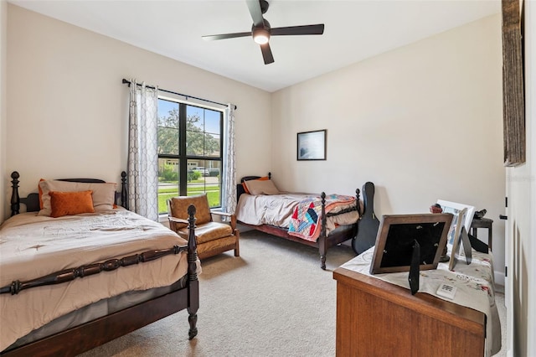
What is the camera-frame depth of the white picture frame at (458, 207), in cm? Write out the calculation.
Edges: (438, 199), (471, 225)
Actual size across the line of sight ≈ 29.0 cm
Size in pixels = √((471 - 438)² + (225 - 199)²) = 42 px
Focal length ≈ 230 px
Depth = focal length · actual size / size in pixels = 230 · 29.0 / 42 = 158.8 cm
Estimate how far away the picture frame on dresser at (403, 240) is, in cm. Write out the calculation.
Edges: (375, 242), (447, 242)
Actual size across the line of sight ≈ 32.2 cm
Size in pixels = 447 - 375 = 72 px
Depth = focal length · actual size / size in pixels = 230 · 32.2 / 72 = 102.9 cm
